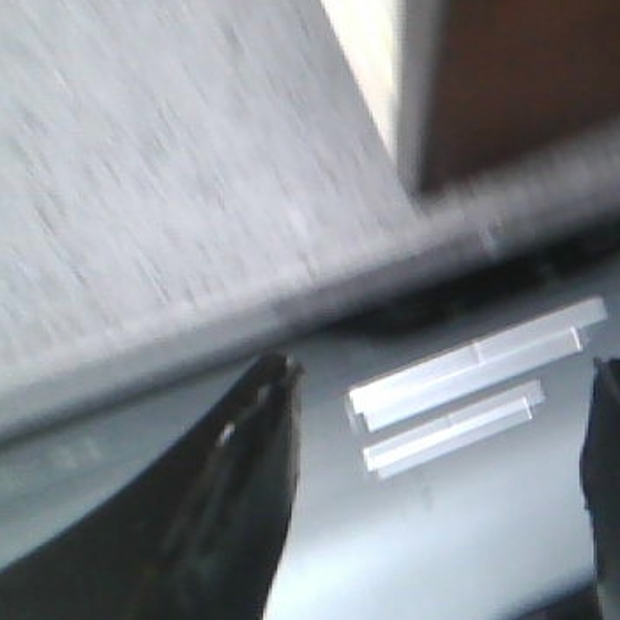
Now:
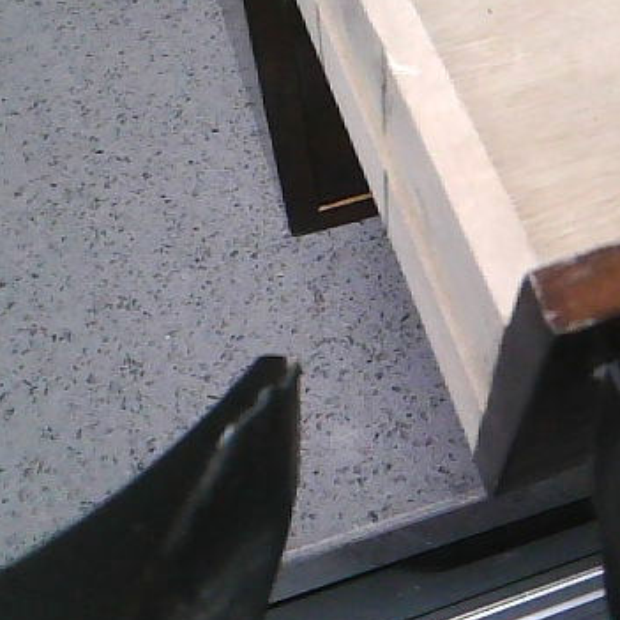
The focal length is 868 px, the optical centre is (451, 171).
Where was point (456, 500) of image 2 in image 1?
[394, 242]
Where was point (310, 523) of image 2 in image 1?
[235, 270]
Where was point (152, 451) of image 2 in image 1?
[59, 204]
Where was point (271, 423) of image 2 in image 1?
on the gripper
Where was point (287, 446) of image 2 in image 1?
on the gripper
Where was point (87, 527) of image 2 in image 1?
on the gripper
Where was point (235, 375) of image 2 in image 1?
[145, 124]
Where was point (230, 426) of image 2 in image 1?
on the gripper
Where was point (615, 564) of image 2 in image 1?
on the gripper
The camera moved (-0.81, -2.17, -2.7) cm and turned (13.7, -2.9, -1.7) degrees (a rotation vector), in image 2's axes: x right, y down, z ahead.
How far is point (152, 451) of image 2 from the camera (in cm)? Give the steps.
Same point in image 1: (59, 204)
Lens distortion: small
With the camera's turn undone = (59, 204) rotated by (-13.7, 2.9, 1.7) degrees = (94, 403)
Parallax in x = 94 - 152 = -58 px
Pixels from centre = 94 - 451 = -357 px
Depth = (focal length * move right - pixels from centre * move ahead) / parallax = (868 * (-0.81) - (-357) * (-2.7)) / (-58) = (-703.08 - 963.9) / (-58) = -1666.98 / (-58) = 28.7 cm
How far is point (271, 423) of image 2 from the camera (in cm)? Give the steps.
Same point in image 1: it moves with the camera, so can't triangulate
Depth by eye ≈ 9.3 cm
